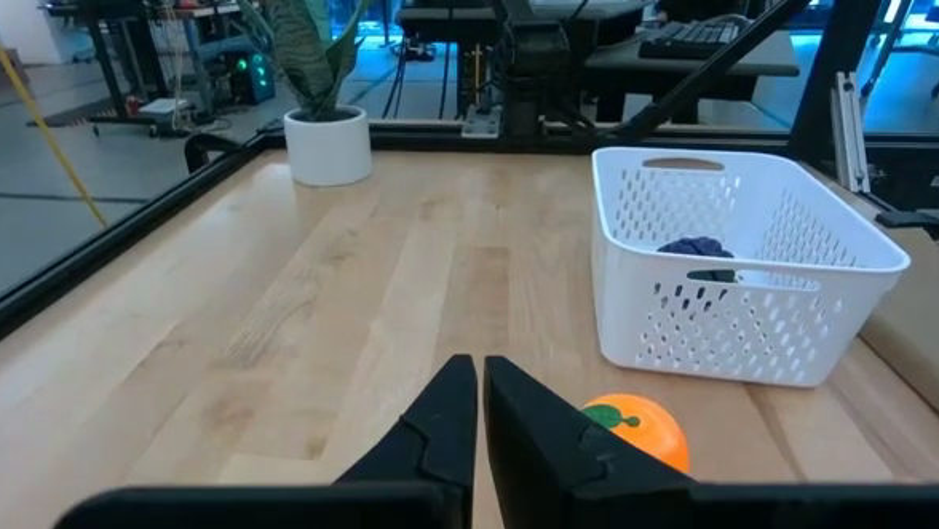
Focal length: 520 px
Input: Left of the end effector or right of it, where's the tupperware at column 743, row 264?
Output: Right
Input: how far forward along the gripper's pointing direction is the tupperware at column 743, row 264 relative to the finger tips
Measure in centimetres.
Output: Approx. 15.2 centimetres
